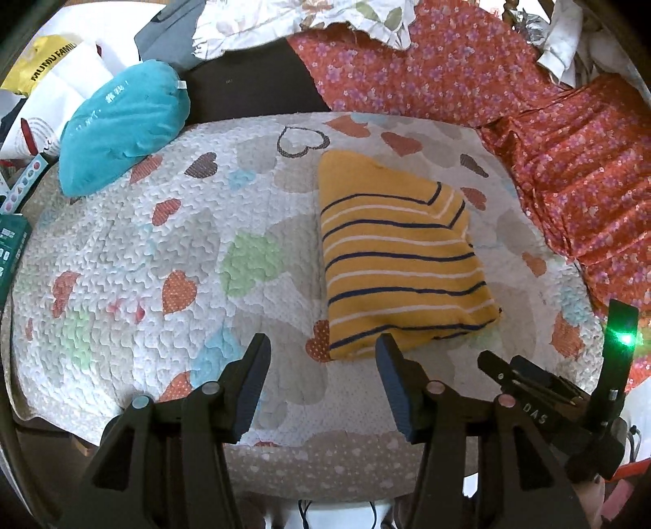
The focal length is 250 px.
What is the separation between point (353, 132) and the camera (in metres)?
0.464

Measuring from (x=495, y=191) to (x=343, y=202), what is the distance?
1.211ft

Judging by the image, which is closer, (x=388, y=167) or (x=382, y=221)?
(x=382, y=221)

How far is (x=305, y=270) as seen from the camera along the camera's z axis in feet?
0.973

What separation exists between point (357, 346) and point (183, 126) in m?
0.654

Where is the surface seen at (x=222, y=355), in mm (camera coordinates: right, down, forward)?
(-108, 87, 243)

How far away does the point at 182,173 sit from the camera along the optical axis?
0.397 m

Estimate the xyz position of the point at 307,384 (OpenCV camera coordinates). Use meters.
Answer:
(-0.016, 0.110, 0.233)

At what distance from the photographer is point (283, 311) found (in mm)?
270

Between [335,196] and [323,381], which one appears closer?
[323,381]

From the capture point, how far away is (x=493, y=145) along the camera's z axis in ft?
1.605

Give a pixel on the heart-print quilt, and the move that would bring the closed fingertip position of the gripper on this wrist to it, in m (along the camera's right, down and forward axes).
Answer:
(163, 228), offset (-0.254, -0.107, 0.204)

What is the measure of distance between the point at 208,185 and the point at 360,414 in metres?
0.409

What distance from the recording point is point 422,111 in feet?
1.675

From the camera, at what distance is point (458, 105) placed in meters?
0.472

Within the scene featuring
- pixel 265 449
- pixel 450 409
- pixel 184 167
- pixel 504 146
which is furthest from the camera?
pixel 504 146

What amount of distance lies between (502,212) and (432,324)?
0.345m

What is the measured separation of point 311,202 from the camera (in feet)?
1.155
